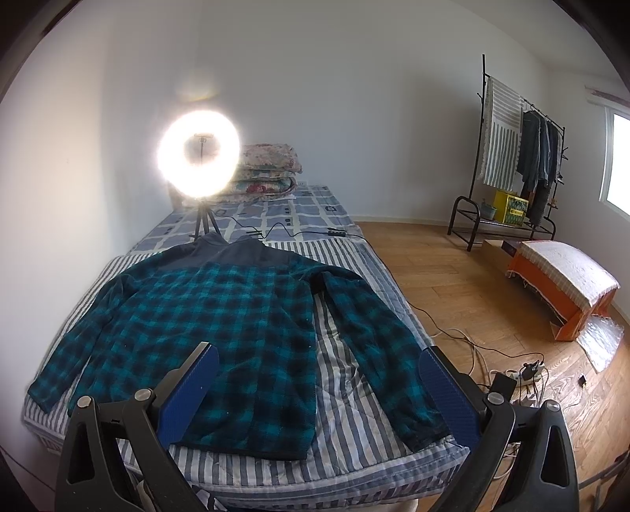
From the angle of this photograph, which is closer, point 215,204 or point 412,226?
point 215,204

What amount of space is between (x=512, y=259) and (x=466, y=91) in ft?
5.560

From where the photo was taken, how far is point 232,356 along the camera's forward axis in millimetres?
413

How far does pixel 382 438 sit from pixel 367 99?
2.170 metres

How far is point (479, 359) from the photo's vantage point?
0.800 m

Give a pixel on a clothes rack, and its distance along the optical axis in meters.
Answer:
(481, 125), 1.556 meters

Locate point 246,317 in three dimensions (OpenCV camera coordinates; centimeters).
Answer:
(-15.7, 10.3, 50.7)

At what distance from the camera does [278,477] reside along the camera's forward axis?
23.9 cm

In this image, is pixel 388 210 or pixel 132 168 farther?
pixel 388 210

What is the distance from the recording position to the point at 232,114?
152.1cm

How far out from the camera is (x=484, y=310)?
1.084 meters

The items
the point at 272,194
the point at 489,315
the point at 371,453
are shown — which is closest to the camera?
the point at 371,453

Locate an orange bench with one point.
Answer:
[562,284]

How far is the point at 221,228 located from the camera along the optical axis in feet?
3.270

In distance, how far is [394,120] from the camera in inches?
68.60

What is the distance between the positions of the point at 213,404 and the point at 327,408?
0.188 metres

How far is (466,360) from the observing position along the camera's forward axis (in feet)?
2.641

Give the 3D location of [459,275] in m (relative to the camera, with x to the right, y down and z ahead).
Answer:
(0.922, 0.028, 1.384)

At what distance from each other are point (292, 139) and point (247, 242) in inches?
52.68
